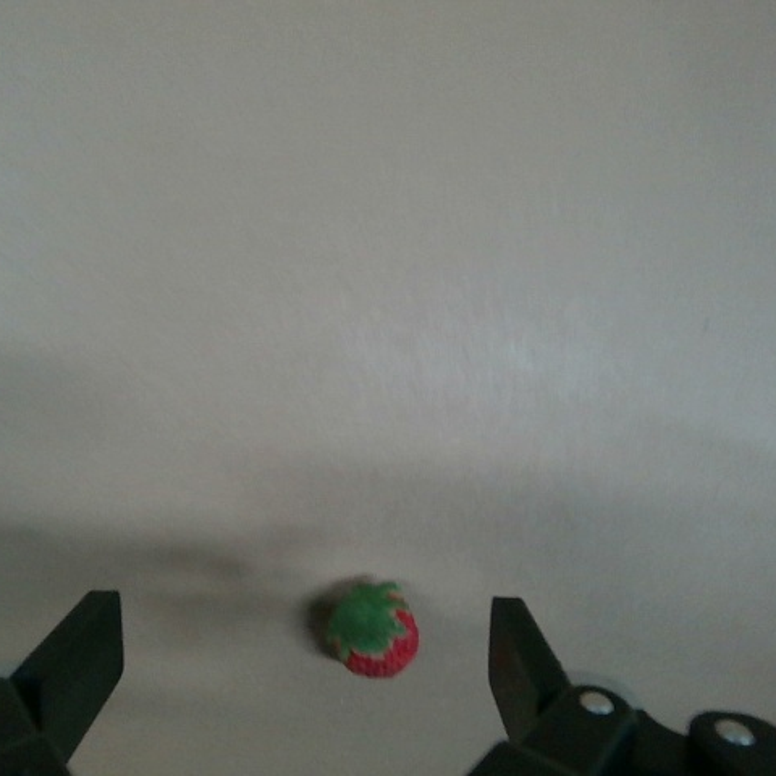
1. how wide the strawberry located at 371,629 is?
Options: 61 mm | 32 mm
32 mm
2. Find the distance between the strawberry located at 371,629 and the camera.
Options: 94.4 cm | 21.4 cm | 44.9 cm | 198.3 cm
21.4 cm
